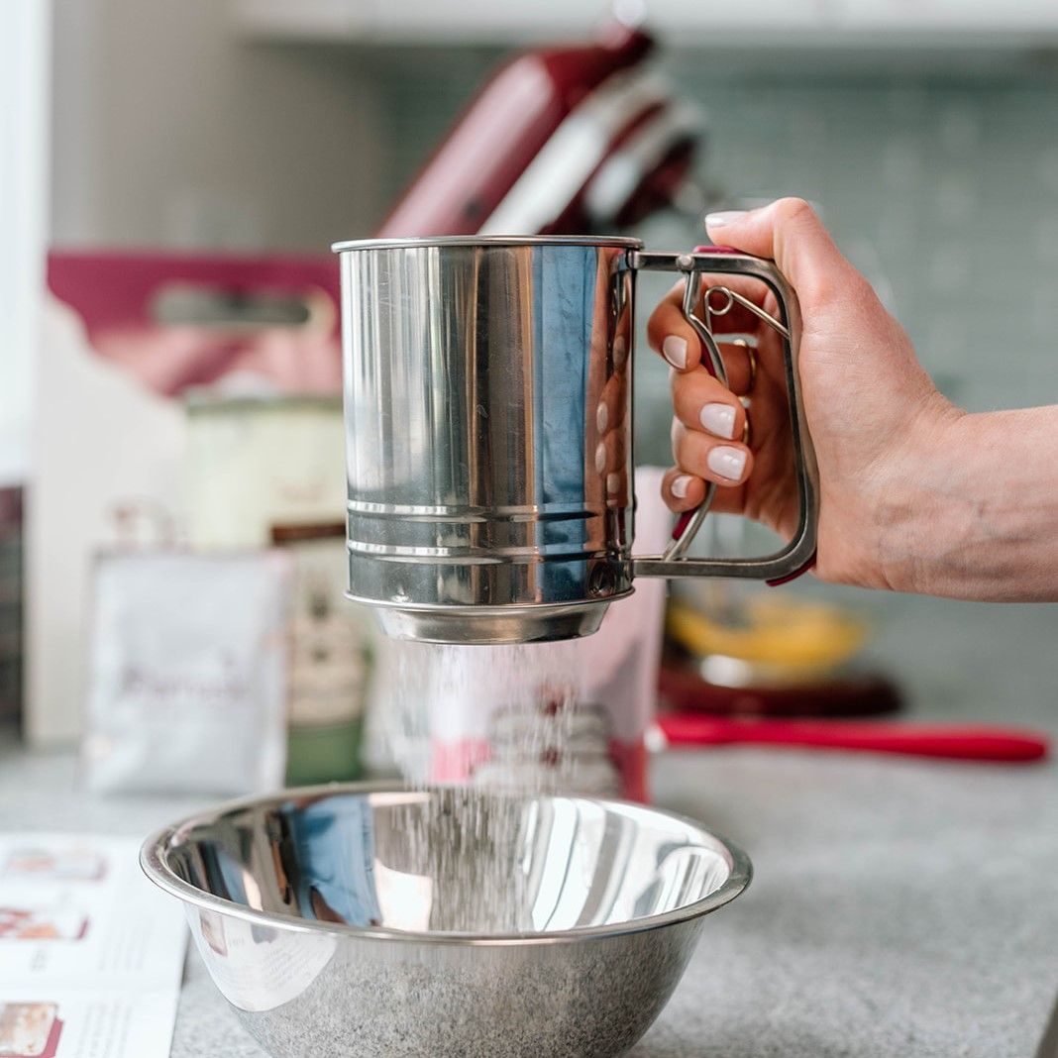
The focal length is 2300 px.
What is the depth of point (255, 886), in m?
0.854
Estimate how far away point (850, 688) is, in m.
1.427
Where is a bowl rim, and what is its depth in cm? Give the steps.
Pixel: (385, 933)
Opposite edges: (140, 866), (741, 891)
Apparent size = sqrt((741 - 140)**2 + (891 - 866)**2) = 602 px
True size ~ 19.9 cm
Distance from the camera = focal length * true size / apparent size = 2300 * 19.9 / 602 = 76.0 cm
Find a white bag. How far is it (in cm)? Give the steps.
Pixel: (188, 672)
Opposite edges: (169, 791), (205, 556)
Apparent size = sqrt((205 - 169)**2 + (791 - 556)**2) = 238 px
True size ~ 12.2 cm
Distance from the camera = focal length * true size / apparent size = 2300 * 12.2 / 238 = 117.9 cm
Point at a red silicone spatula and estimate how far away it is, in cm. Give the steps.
Pixel: (858, 735)
Opposite edges: (655, 726), (1048, 745)
Apparent size = sqrt((1048 - 655)**2 + (745 - 726)**2) = 393 px
True size ~ 22.7 cm
Distance from the camera = focal length * true size / apparent size = 2300 * 22.7 / 393 = 132.8 cm
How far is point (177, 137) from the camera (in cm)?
164.4
